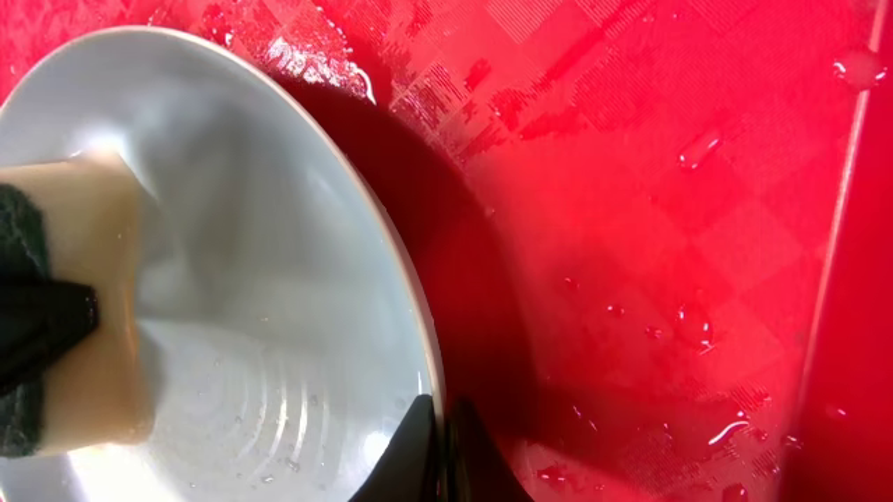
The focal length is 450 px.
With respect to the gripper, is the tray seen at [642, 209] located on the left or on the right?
right
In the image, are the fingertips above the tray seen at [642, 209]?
no
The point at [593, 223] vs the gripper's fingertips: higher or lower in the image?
higher
